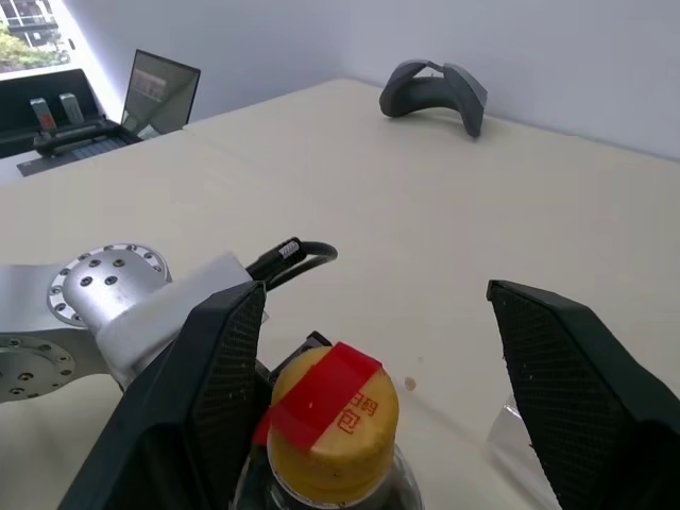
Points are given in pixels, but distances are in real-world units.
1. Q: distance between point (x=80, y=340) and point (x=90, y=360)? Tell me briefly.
Around 17 mm, point to point.
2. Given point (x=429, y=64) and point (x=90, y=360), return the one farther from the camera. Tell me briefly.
The more distant is point (x=429, y=64).
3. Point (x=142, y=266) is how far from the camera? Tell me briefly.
Its depth is about 208 mm.
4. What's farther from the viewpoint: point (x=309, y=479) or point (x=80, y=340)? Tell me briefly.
Point (x=80, y=340) is farther.
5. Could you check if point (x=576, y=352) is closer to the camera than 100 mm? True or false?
true
